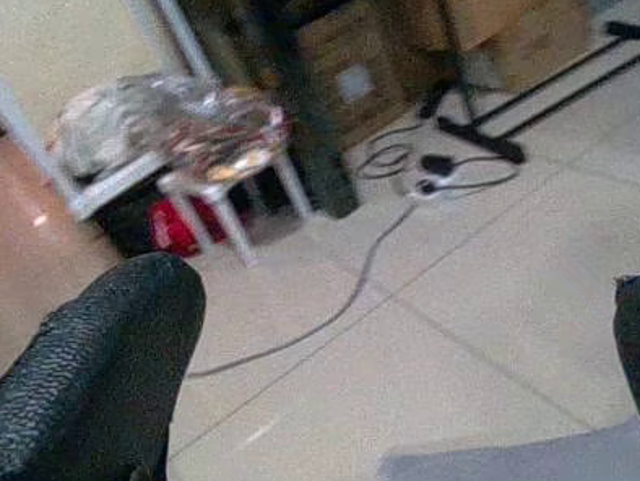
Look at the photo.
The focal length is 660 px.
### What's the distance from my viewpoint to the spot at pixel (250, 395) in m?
1.35m

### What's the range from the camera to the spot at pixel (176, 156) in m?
1.59m

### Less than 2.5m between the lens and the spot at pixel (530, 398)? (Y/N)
Y

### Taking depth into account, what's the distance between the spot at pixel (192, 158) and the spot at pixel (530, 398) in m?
0.93m

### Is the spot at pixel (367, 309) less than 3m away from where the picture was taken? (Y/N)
Y

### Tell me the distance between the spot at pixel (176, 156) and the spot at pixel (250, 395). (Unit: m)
0.60m

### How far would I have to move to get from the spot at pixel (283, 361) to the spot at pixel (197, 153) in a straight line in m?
0.53m

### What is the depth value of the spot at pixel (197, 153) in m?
1.57m

